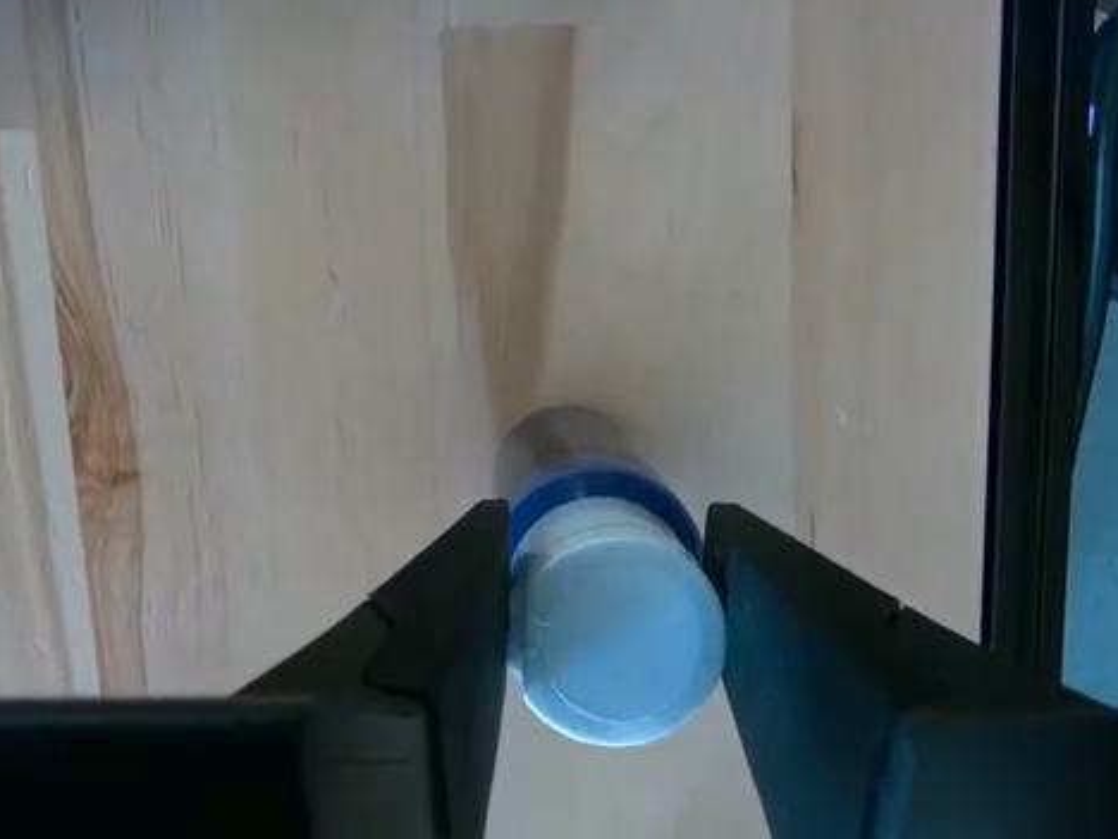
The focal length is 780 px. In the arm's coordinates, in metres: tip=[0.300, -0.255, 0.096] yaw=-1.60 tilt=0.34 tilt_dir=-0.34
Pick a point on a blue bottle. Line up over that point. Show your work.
Blue bottle: at (600, 625)
Where the gripper would land: (606, 549)
Gap right in the image ~ -0.004 m
Gap up in the image ~ -0.006 m
Image right, in the arm's axes = (cos(yaw), sin(yaw)) = (cos(-1.60), sin(-1.60)) = (-0.029, -1.000)
Image up, in the arm's axes = (-sin(yaw), cos(yaw)) = (1.000, -0.029)
Move = gap right * image right + gap up * image up = -0.004 * (-0.029, -1.000) + (-0.006) * (1.000, -0.029) = (-0.006, 0.004) m
Target = tip + move = (0.300, -0.255) + (-0.006, 0.004) = (0.294, -0.251) m
Distance to move = sqrt((-0.006)**2 + 0.004**2) = 0.007 m
Already lined up (within 0.02 m)? 0.007 < 0.02, so yes
